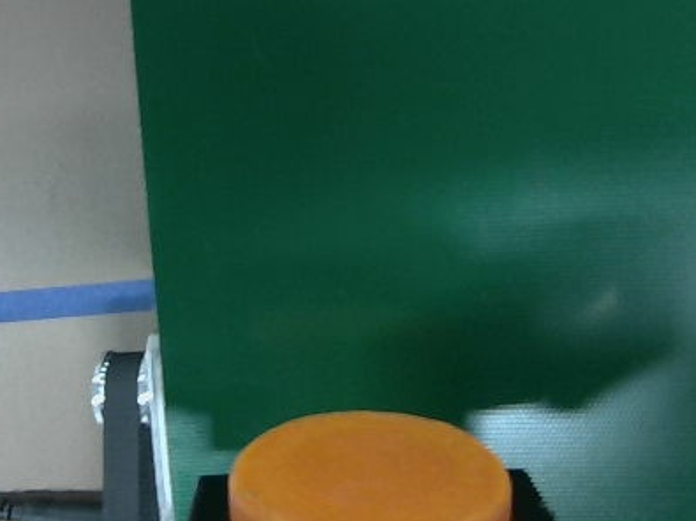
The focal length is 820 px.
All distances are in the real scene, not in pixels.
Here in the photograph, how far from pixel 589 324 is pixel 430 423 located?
0.042 m

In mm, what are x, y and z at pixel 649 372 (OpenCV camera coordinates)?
(63, 23, 177)

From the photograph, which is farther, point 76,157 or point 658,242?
point 76,157

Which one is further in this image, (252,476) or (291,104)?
(291,104)

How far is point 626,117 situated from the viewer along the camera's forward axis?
0.550 ft

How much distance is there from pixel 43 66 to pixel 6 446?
12.4 centimetres

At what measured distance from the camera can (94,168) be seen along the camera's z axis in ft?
0.812

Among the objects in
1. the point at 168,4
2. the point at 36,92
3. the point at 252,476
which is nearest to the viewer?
the point at 252,476

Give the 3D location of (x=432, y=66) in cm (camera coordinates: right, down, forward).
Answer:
(1.7, -4.0, 16.7)

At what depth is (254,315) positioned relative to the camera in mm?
178

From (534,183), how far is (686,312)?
41 mm

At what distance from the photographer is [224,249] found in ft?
0.576

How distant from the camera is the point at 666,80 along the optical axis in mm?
166

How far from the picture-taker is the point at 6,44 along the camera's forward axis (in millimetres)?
241

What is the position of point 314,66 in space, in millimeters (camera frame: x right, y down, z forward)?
(-7, -40, 168)

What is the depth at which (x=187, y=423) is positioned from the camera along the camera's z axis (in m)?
0.184

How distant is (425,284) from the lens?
0.175m

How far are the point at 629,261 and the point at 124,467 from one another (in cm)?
13.6

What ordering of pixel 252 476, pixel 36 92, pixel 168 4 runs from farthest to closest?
1. pixel 36 92
2. pixel 168 4
3. pixel 252 476

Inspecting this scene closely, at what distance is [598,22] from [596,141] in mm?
24

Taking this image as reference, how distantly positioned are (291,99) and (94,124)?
0.331 ft

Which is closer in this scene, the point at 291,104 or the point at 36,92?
the point at 291,104

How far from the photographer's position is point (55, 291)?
25.4cm
